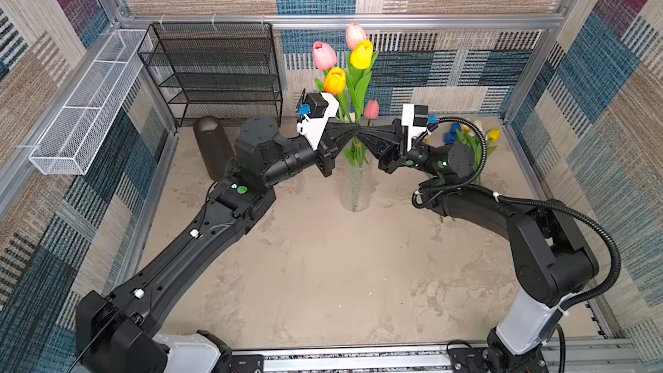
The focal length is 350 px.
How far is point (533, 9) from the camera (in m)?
0.988
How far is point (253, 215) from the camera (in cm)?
54.3
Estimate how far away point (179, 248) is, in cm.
46.4
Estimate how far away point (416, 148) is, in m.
0.700
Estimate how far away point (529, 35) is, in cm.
105.5
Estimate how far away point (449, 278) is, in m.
0.881
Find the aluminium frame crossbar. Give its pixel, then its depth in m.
(550, 21), 0.992 m
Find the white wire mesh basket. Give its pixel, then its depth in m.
(67, 143), 0.714 m
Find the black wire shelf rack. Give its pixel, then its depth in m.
(227, 72), 1.130 m
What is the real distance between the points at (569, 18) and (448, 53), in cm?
32.4
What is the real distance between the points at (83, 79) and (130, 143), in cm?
27.4
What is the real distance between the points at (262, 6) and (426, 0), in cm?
44.9
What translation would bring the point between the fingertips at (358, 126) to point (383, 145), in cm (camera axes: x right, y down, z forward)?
5.5, 3.4, 5.4
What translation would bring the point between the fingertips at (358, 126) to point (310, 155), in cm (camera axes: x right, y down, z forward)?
-8.6, 5.2, -5.7
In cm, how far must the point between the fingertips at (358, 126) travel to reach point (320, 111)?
12.5
